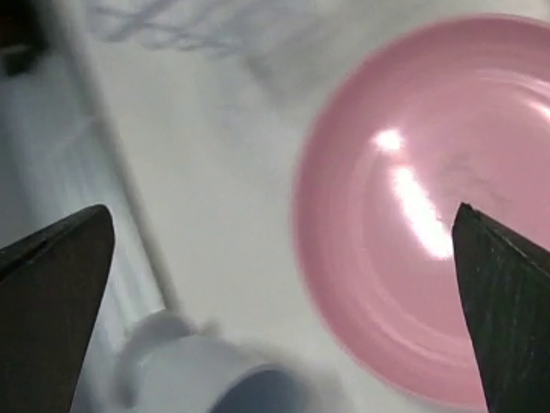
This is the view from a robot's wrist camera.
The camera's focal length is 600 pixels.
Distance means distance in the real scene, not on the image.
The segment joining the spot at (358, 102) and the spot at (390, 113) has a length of 0.8 inches.
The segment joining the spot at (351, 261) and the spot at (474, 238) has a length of 8.8 inches.
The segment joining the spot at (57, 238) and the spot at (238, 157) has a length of 11.9 inches.
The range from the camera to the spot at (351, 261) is 13.9 inches.
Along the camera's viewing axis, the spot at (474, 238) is 5.1 inches out.
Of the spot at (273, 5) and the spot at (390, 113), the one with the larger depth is the spot at (273, 5).
